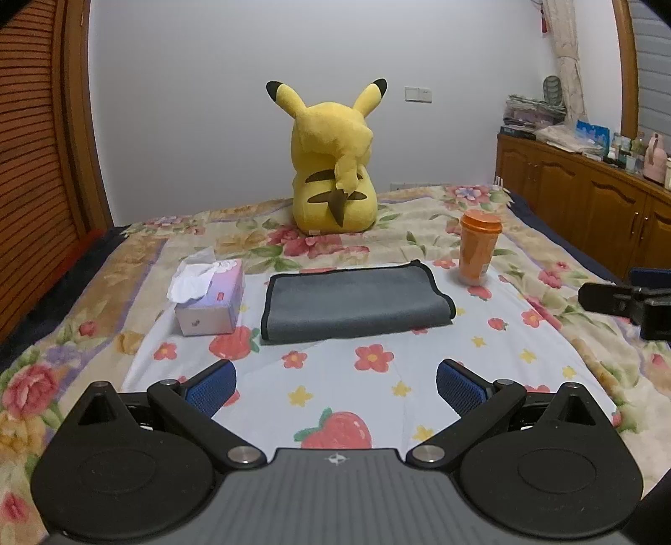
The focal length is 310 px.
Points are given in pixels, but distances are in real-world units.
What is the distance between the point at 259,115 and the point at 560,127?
1.75 m

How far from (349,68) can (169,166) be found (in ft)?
3.86

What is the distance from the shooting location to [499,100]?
62.13 inches

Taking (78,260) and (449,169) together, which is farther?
(449,169)

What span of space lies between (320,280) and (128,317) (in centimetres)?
39.6

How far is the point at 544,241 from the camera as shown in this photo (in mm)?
798

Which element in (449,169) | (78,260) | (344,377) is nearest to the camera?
(344,377)

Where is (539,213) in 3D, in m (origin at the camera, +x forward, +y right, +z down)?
(1.510, 1.164, -0.452)

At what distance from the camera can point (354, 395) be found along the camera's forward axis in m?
0.37

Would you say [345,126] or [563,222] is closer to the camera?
[345,126]

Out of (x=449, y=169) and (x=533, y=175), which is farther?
(x=449, y=169)

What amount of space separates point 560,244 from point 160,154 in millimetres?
1986

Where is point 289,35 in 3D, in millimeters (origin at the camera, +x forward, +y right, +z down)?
(1264, -271, -1392)

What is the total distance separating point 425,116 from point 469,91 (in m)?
0.37

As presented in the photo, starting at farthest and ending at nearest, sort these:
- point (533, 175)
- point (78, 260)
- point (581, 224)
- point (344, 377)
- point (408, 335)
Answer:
point (533, 175) > point (581, 224) > point (78, 260) > point (408, 335) > point (344, 377)

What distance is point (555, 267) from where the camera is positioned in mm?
671

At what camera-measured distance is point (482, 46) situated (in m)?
1.36

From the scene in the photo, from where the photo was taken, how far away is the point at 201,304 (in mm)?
440

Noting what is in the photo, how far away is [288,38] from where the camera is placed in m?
1.27

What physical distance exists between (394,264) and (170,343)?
1.554 ft

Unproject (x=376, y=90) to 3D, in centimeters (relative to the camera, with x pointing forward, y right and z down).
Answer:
(79.2, 11.2, -59.8)

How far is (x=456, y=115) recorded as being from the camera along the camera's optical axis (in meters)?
1.63

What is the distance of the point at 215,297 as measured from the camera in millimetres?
453
